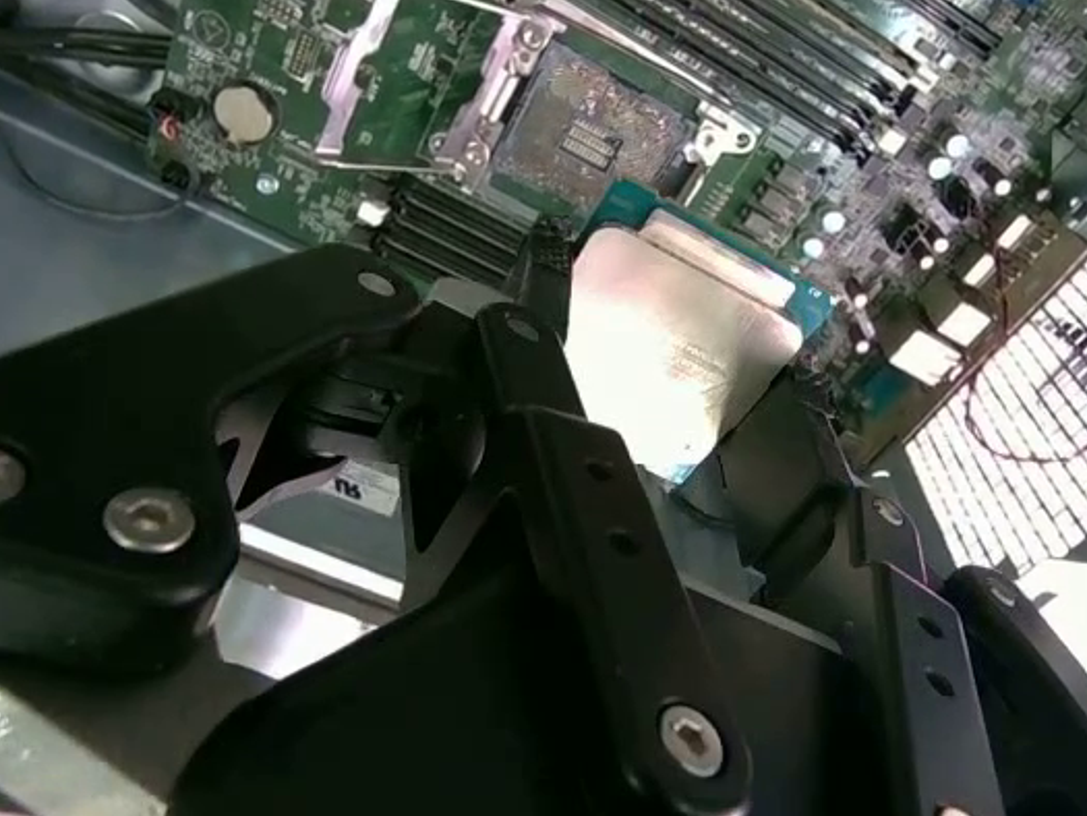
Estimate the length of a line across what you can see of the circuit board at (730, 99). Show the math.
Real size: about 32.0 cm
Edges: (156, 99), (1077, 99)
Apparent size = 1077 - 156 = 921 px
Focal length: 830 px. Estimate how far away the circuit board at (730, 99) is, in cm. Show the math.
Depth = focal length * real size / apparent size = 830 * 32.0 / 921 = 28.8 cm
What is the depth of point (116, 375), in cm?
7.2
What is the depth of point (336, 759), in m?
0.056
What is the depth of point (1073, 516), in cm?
24.3
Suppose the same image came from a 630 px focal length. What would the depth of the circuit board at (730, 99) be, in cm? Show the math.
Depth = focal length * real size / apparent size = 630 * 32.0 / 921 = 21.9 cm
